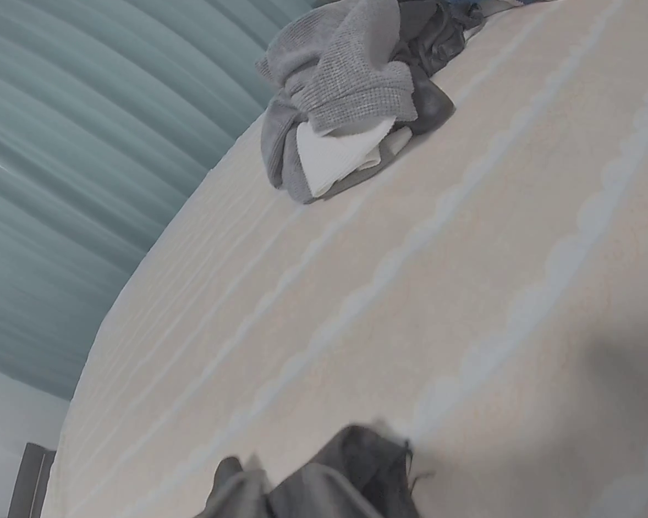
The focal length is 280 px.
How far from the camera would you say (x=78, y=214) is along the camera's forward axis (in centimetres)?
124.0

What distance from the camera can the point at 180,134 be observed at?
1283 millimetres

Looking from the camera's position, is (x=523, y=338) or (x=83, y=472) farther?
(x=83, y=472)

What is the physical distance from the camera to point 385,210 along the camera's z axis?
207 millimetres

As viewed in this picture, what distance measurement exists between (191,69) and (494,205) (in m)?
1.53

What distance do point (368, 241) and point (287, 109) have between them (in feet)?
0.68

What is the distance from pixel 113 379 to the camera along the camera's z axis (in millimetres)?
463

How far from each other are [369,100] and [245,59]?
4.656 feet

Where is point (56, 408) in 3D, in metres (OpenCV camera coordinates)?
(-2.289, 1.181, 1.553)

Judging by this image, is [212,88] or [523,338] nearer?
[523,338]

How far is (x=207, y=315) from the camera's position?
0.30 meters

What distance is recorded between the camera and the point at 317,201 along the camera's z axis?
0.28 m

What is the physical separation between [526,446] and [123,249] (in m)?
1.80

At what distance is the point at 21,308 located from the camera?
4.158ft

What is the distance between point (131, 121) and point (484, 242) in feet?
5.22

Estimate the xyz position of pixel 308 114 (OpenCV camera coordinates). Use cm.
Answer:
(-1.0, -11.9, 23.1)

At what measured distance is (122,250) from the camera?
4.601 ft

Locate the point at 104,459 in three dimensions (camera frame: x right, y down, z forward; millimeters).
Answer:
(-329, 292, 279)

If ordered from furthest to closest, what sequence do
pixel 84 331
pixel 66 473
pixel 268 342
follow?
1. pixel 84 331
2. pixel 66 473
3. pixel 268 342

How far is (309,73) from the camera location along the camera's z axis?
24.5 centimetres

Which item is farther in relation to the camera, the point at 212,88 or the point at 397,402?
the point at 212,88

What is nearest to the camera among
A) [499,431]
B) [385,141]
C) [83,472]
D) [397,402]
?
[499,431]

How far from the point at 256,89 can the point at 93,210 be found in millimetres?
1063
